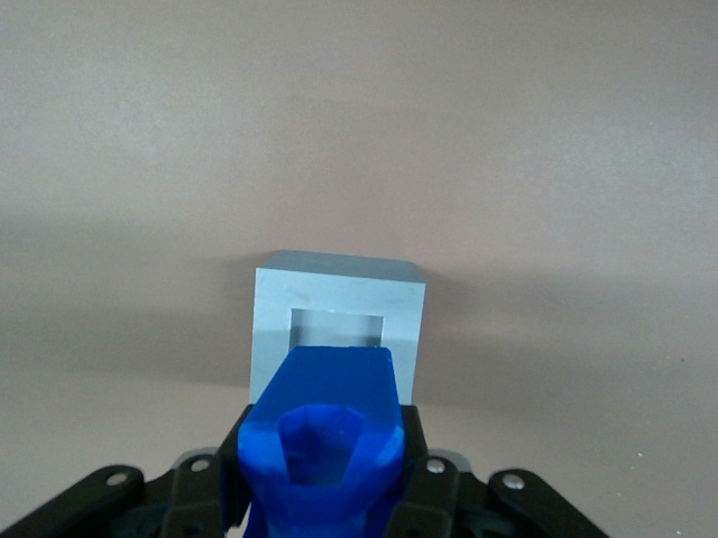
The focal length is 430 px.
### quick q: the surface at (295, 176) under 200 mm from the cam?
no

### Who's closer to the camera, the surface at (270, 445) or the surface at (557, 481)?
the surface at (270, 445)

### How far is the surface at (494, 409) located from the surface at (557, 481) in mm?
~82 mm

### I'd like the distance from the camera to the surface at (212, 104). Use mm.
~283 mm

